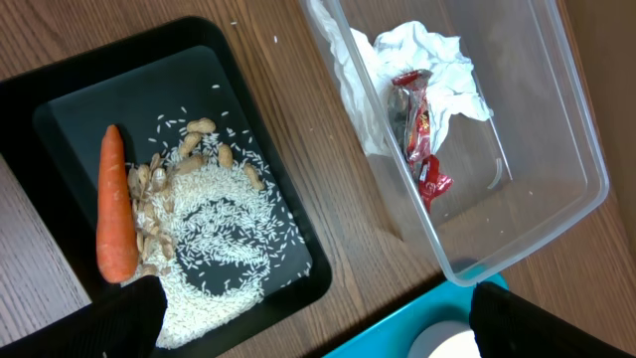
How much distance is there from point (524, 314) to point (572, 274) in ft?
1.535

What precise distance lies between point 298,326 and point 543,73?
1.151 feet

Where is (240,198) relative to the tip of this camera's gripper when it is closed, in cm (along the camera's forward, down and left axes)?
(22.0, -1.6, 7.6)

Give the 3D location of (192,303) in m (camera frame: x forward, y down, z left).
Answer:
(0.308, 0.119, 0.122)

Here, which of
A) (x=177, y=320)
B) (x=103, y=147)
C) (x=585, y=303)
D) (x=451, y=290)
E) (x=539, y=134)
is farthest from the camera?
(x=585, y=303)

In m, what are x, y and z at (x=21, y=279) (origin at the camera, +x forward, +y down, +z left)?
(0.279, 0.087, 0.260)

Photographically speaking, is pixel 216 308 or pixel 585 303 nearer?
pixel 216 308

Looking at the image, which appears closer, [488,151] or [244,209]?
[244,209]

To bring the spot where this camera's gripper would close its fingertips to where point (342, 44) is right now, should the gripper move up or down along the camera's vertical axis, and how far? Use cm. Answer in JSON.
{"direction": "up", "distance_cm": 14.6}

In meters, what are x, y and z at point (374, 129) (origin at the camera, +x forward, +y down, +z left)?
(0.311, -0.048, -0.052)

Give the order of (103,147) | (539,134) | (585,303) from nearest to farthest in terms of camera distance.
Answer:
1. (103,147)
2. (539,134)
3. (585,303)

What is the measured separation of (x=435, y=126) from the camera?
0.335 m

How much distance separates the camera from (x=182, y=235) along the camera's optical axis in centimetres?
30.3

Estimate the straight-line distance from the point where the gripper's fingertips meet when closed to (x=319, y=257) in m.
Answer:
0.240

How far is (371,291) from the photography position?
1.175 ft

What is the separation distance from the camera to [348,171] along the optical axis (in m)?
0.345

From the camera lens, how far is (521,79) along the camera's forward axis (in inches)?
13.00

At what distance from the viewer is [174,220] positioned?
0.979 feet

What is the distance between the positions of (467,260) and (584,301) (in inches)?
7.90

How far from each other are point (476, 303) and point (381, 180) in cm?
25.8

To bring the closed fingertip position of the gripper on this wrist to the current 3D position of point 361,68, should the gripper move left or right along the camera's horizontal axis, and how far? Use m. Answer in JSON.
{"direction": "right", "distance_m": 0.033}

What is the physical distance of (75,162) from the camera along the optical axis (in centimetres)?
28.2

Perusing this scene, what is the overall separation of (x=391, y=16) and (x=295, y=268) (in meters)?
0.286

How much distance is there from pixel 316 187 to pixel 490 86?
23.2 centimetres

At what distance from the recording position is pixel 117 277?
0.893 feet

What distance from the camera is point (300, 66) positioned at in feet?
1.073

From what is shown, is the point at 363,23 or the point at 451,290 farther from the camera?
the point at 451,290
